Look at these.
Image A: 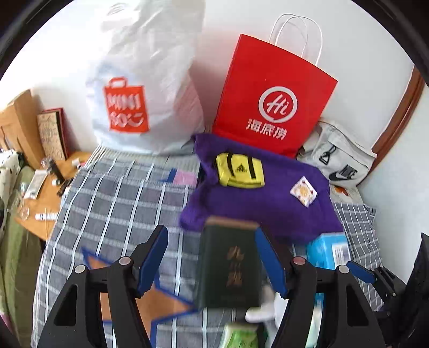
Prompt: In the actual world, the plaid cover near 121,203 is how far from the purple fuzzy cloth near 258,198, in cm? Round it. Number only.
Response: 26

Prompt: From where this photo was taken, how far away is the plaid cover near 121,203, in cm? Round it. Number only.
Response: 25

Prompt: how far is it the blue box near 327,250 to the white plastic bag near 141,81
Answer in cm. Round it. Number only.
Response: 40

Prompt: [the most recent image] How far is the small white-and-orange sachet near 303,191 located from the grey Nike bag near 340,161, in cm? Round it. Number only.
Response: 17

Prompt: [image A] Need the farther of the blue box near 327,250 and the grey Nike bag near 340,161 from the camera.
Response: grey Nike bag

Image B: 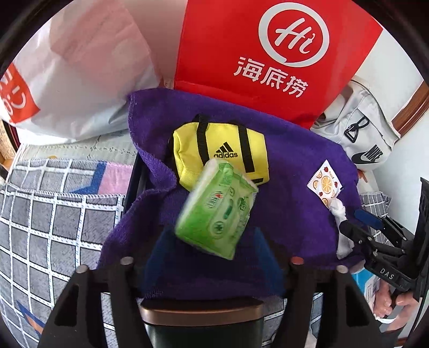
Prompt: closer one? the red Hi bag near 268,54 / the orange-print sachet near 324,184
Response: red Hi bag

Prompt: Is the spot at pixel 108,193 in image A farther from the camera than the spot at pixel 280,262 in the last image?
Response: Yes

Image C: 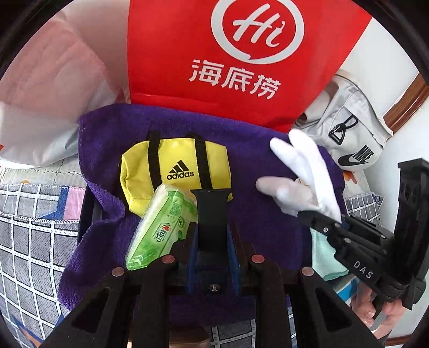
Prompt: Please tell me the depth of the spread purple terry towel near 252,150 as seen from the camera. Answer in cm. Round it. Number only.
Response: 21

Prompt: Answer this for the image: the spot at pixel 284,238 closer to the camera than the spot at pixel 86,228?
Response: No

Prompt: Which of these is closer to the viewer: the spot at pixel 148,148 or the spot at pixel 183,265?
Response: spot at pixel 183,265

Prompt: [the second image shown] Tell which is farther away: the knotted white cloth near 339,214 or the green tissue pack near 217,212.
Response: knotted white cloth

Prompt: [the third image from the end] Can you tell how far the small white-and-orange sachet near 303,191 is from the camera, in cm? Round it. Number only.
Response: 36

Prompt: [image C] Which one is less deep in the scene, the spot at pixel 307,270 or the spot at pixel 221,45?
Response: spot at pixel 307,270

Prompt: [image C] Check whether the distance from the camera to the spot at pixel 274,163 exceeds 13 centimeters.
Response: Yes

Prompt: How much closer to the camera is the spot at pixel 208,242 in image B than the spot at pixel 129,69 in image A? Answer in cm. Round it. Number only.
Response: 5

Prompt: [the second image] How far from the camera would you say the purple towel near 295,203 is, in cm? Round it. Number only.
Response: 19

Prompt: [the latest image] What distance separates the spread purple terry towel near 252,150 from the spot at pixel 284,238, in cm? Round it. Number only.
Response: 12

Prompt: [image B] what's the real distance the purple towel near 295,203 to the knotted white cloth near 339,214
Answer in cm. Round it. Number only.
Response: 9

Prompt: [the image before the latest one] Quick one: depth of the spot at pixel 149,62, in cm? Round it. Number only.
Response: 14

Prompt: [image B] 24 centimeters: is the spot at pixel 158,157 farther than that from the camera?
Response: No

